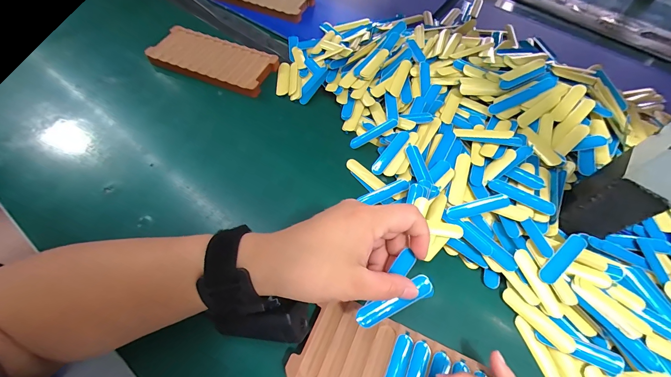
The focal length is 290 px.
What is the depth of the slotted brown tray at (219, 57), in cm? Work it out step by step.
Endpoints: (146, 48), (261, 85)
Actual size ≈ 17.1 cm
Apparent size = √((261 - 146)² + (85 - 48)²) = 121 px
Depth = focal length × actual size / apparent size = 290 × 17.1 / 121 = 41.0 cm
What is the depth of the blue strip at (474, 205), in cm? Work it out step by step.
Endpoints: (446, 215), (509, 198)
Actual size ≈ 6.7 cm
Apparent size = √((509 - 446)² + (215 - 198)²) = 65 px
Depth = focal length × actual size / apparent size = 290 × 6.7 / 65 = 29.9 cm
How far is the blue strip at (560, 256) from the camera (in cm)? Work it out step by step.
Endpoints: (582, 236), (542, 281)
Actual size ≈ 5.6 cm
Apparent size = √((582 - 542)² + (281 - 236)²) = 60 px
Depth = focal length × actual size / apparent size = 290 × 5.6 / 60 = 27.1 cm
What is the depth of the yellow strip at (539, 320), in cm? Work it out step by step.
Endpoints: (504, 290), (573, 351)
Actual size ≈ 8.2 cm
Apparent size = √((573 - 504)² + (351 - 290)²) = 92 px
Depth = focal length × actual size / apparent size = 290 × 8.2 / 92 = 25.8 cm
